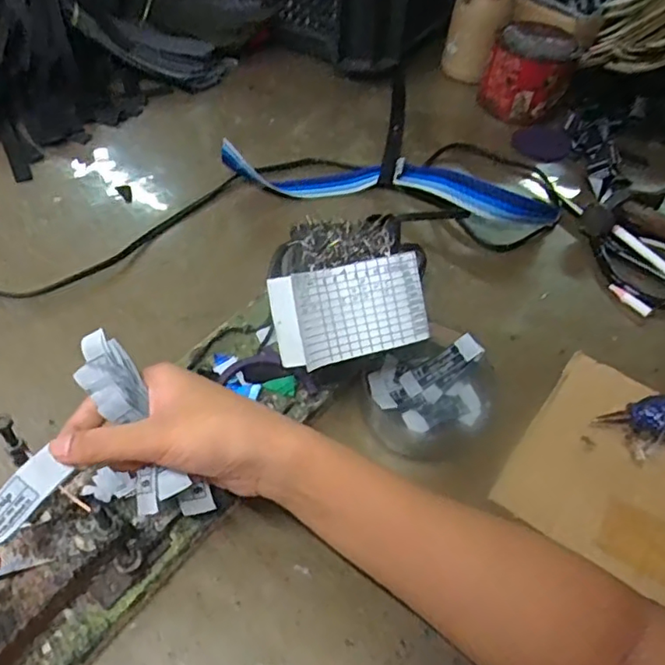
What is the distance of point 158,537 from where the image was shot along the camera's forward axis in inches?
13.97

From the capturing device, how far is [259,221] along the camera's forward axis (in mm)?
565

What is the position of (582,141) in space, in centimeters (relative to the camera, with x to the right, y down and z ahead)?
(30.2, -23.2, 70.9)

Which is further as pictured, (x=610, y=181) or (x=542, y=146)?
(x=542, y=146)

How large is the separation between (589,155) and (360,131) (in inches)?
10.88

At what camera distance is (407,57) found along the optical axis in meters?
0.93

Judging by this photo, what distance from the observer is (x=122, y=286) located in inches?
20.25

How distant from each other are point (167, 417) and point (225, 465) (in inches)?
1.50

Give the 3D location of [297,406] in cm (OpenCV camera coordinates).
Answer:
(-2.6, 5.4, 43.1)

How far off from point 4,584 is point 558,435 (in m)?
0.38

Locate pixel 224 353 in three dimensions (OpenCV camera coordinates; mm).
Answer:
(-83, 16, 449)

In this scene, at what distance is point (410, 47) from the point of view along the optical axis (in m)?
0.92

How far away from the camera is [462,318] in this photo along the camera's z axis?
52.4 cm

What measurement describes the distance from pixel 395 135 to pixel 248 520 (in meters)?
0.50

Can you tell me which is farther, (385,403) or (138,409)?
(385,403)

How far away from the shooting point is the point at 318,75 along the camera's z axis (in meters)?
0.78

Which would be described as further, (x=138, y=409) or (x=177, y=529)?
(x=177, y=529)

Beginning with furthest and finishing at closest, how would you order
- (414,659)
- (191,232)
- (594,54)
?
(594,54), (191,232), (414,659)

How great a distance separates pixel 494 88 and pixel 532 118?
6.2 cm

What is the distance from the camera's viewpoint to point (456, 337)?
458mm

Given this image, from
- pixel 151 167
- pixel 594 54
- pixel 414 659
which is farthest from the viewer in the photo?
pixel 594 54

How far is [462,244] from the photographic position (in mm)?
581

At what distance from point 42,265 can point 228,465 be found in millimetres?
336
